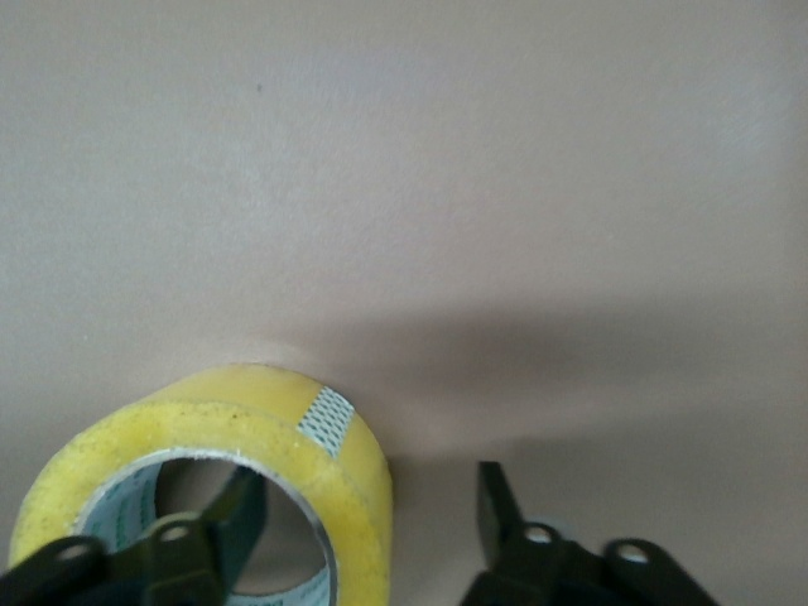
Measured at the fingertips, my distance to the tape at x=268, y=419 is 2 inches.
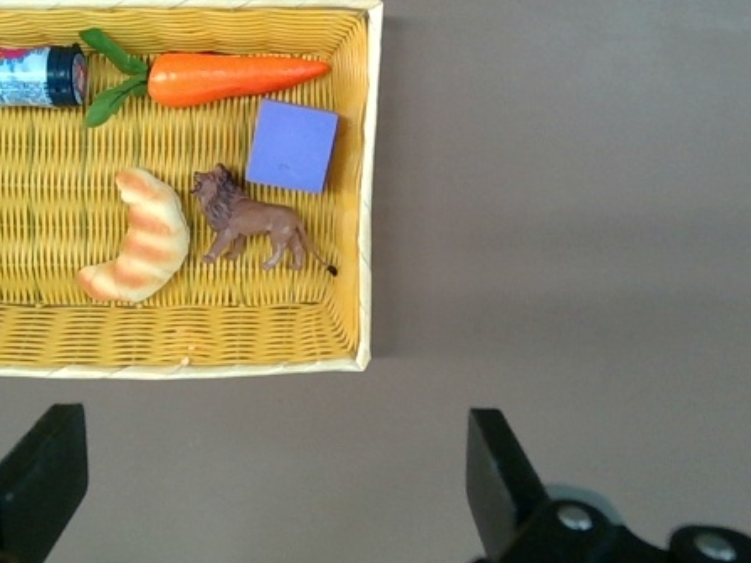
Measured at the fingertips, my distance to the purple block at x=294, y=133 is 13 inches.
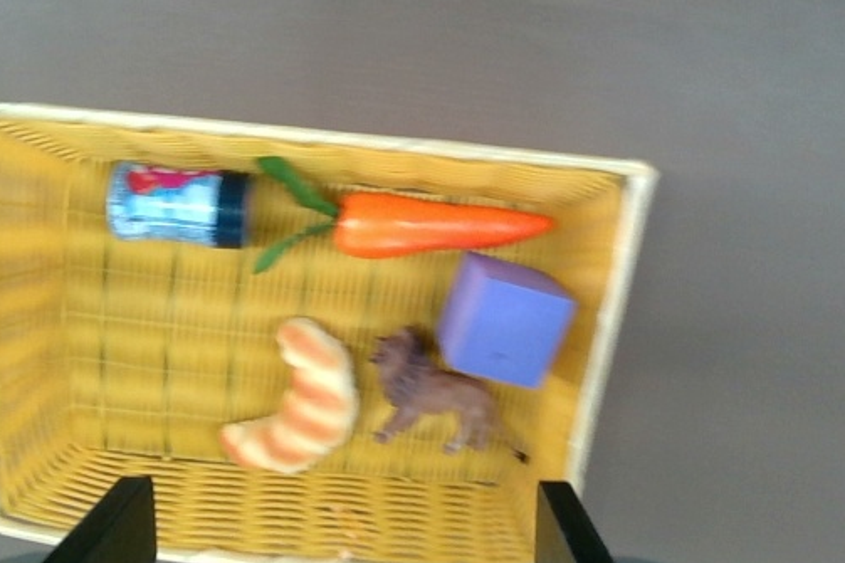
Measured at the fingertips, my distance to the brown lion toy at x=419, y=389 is 11 inches.
